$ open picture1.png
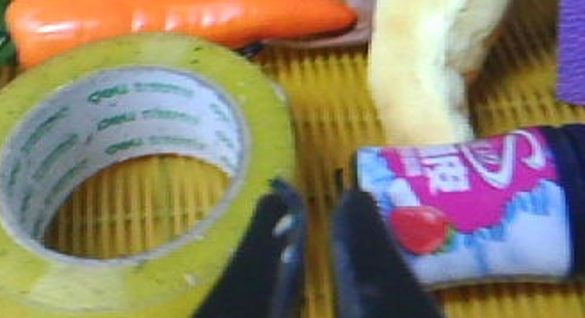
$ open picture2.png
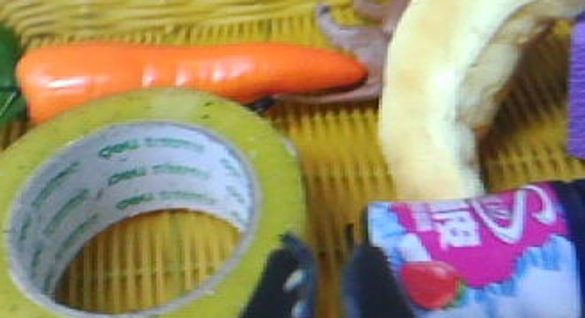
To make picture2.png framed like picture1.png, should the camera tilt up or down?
Down.
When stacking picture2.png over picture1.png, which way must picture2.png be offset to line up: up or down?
Up.
